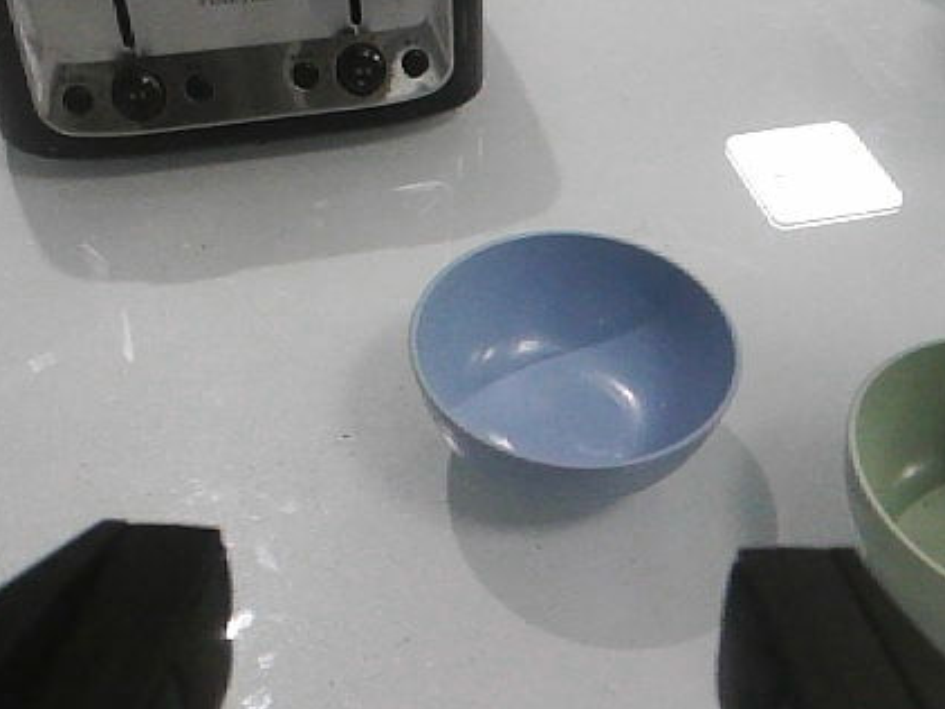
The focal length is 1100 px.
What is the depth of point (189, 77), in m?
0.57
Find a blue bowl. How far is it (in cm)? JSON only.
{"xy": [575, 360], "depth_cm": 50.7}
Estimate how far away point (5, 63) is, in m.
0.55
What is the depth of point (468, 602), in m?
0.43
